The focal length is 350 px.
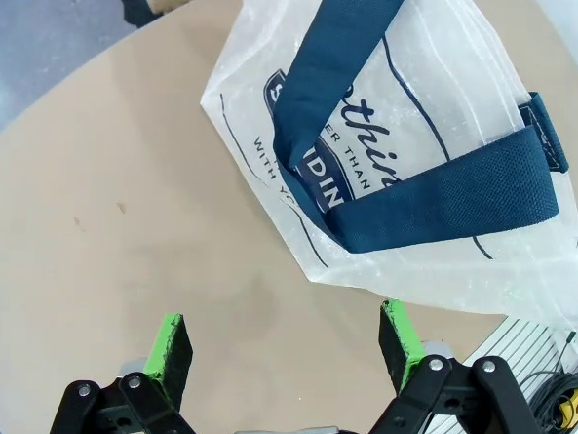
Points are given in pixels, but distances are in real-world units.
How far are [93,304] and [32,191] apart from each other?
15.7 cm

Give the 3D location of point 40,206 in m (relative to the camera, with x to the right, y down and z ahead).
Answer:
(-0.296, -0.014, 0.349)

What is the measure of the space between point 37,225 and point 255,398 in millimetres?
330

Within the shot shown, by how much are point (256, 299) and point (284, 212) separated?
0.332ft

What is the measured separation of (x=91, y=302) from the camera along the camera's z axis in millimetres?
352

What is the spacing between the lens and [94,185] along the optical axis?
36.1 centimetres

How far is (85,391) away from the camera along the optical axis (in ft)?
0.284

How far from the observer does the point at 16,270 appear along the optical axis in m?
0.338

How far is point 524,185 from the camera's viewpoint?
12.5 cm

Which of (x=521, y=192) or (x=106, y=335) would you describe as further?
(x=106, y=335)

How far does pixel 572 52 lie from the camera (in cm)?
49.3

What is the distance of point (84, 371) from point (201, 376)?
0.146 m

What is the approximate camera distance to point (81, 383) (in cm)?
8.9

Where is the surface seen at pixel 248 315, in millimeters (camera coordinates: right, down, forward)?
(-45, 108, 378)

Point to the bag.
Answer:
(438, 112)

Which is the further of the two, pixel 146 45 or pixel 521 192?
pixel 146 45

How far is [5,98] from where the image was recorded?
116.0cm
